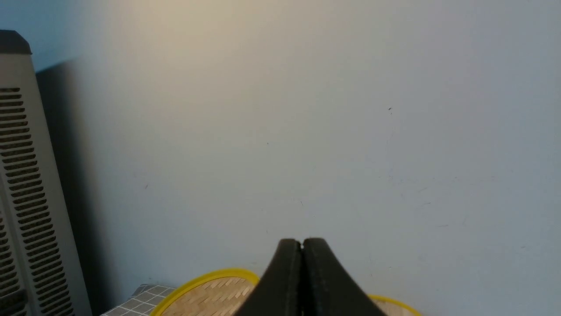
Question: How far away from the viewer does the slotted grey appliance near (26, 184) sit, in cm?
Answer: 94.4

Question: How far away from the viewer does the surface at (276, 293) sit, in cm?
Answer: 8.4

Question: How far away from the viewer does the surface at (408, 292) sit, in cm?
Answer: 71.3

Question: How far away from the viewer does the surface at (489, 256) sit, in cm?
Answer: 62.3

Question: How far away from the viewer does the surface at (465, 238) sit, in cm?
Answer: 63.8

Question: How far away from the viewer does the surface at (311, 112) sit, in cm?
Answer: 73.4

